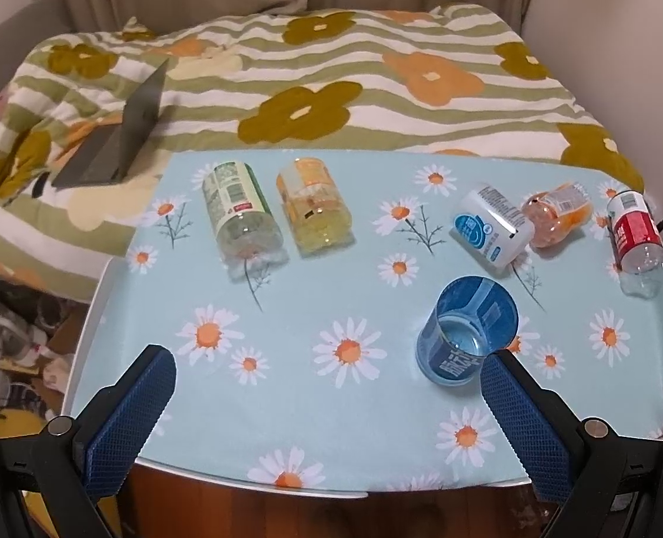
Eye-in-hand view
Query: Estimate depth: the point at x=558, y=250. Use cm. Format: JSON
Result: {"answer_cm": 37.2}
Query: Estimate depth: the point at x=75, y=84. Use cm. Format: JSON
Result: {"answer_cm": 81.5}
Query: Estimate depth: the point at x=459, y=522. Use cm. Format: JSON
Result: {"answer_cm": 79.3}
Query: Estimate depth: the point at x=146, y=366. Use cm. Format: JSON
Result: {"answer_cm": 9.4}
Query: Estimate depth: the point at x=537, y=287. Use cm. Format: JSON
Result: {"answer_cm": 34.8}
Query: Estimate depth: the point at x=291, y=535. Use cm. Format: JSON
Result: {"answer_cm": 80.3}
